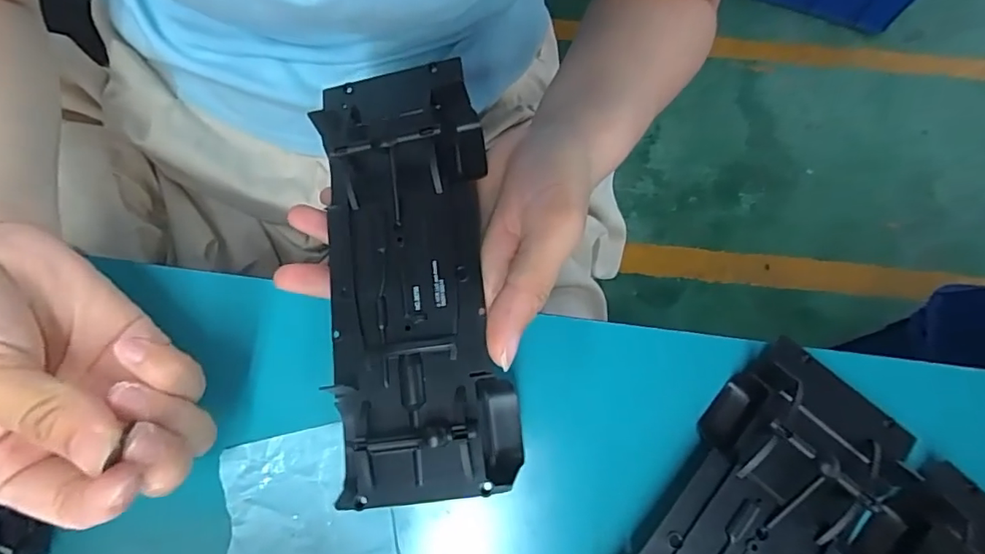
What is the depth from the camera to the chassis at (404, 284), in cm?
23.1
